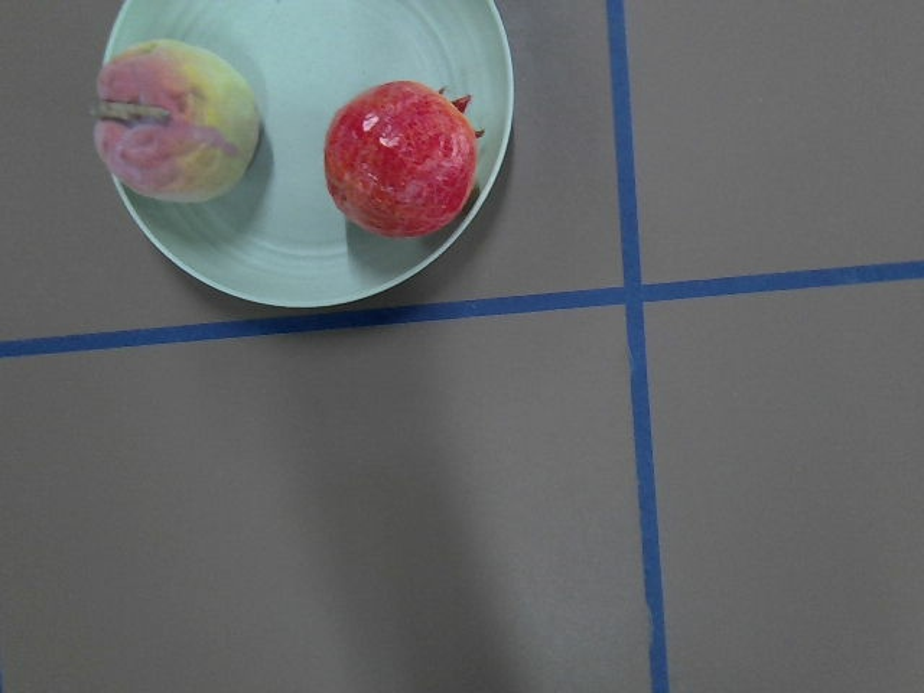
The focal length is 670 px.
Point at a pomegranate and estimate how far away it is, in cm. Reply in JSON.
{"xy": [402, 143], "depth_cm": 31.2}
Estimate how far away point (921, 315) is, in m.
0.38
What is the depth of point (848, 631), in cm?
38.8
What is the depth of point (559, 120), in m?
0.39
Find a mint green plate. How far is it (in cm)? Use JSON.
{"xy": [275, 244], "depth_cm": 38.9}
